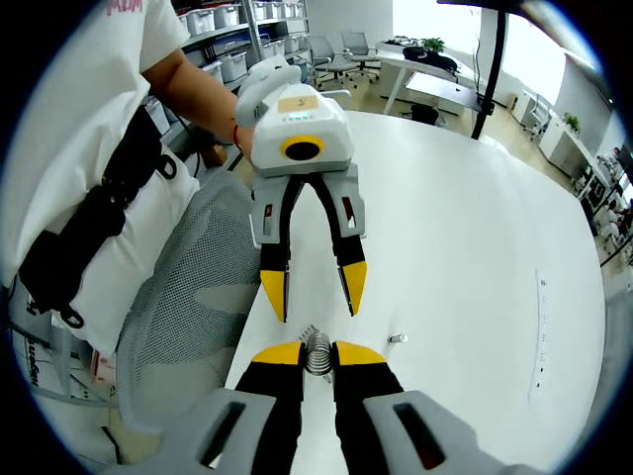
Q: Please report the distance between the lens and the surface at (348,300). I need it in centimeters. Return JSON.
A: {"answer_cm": 17.4}
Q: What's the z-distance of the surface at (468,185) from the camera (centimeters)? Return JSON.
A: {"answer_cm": 39.5}
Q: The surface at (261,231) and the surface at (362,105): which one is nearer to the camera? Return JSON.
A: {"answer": "surface at (261,231)"}
